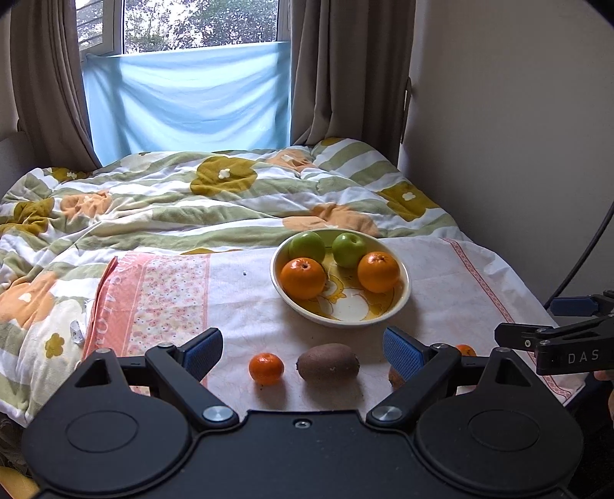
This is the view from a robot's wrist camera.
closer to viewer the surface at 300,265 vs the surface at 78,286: surface at 300,265
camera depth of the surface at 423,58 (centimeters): 107.1
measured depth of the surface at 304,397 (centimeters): 28.9
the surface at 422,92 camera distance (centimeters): 116.0
